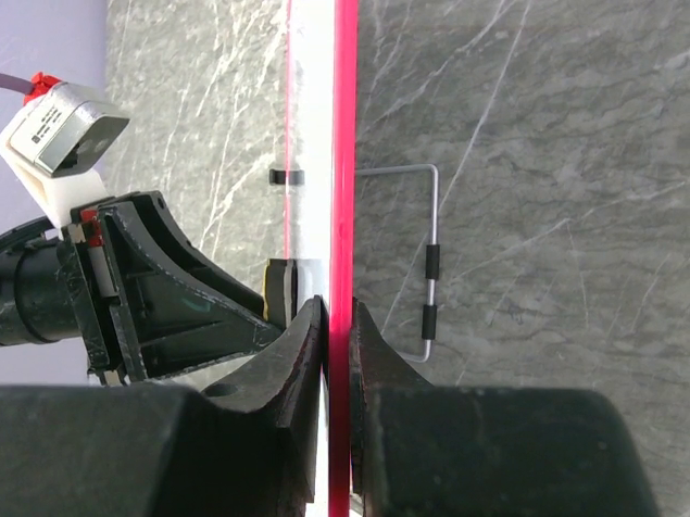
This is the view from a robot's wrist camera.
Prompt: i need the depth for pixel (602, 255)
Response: About 9.9in.

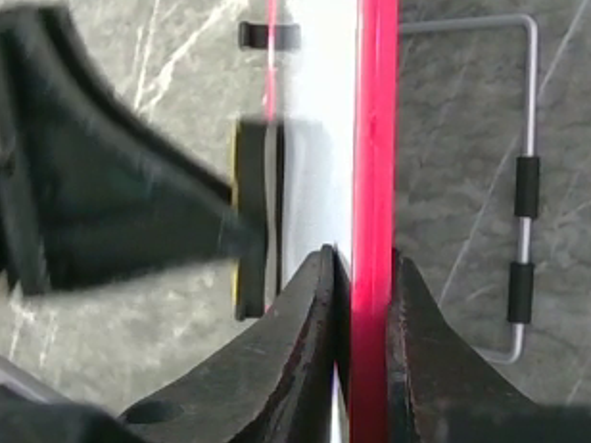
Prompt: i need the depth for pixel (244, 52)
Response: About 17.7in.

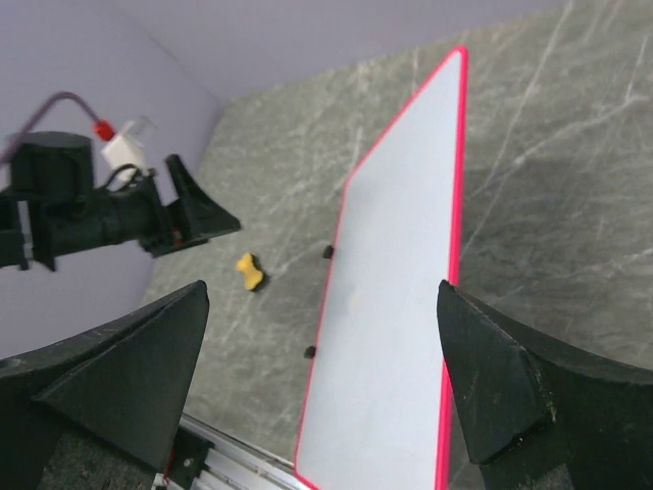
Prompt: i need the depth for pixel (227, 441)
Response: About 22.9in.

